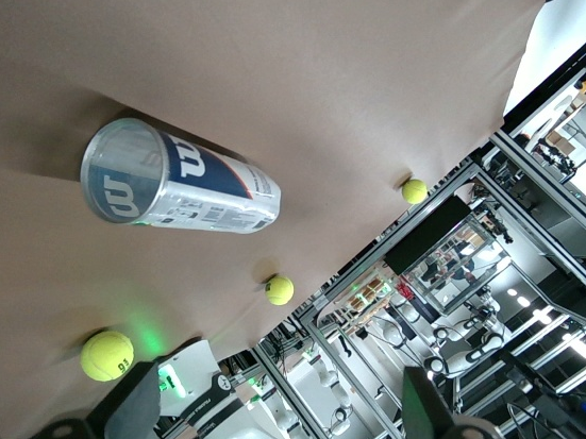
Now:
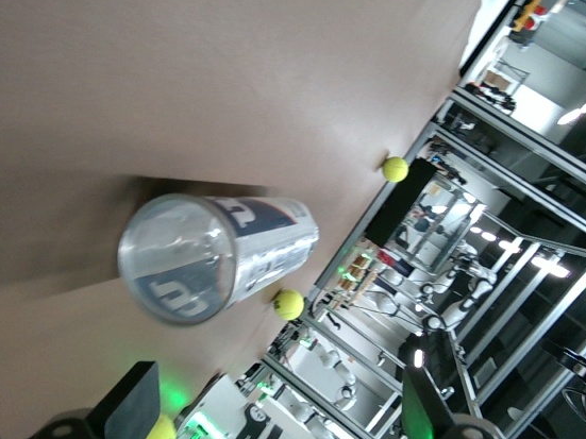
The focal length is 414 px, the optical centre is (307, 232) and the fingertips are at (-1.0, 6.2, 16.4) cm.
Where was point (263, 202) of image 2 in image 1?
[218, 158]
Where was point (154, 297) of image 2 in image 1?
[102, 186]
